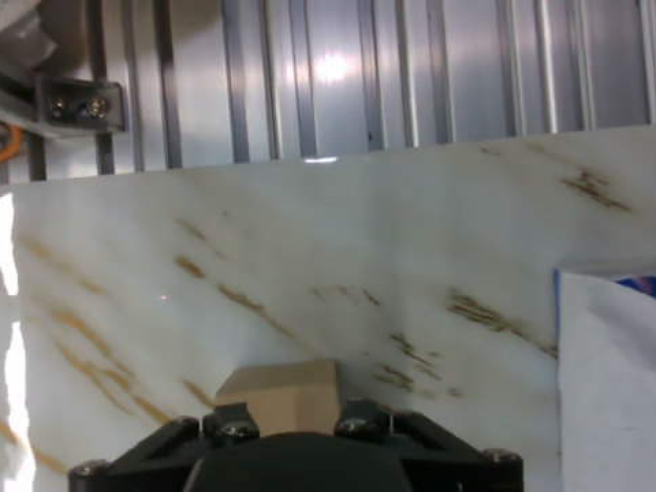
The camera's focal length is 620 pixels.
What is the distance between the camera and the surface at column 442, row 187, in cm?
37.2 cm
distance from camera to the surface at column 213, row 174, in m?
0.369 m
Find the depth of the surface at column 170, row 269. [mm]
368 mm
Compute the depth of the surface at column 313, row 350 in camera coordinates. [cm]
37.0 cm
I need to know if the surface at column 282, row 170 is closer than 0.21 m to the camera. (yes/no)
No
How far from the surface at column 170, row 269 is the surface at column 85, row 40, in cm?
14.8 cm
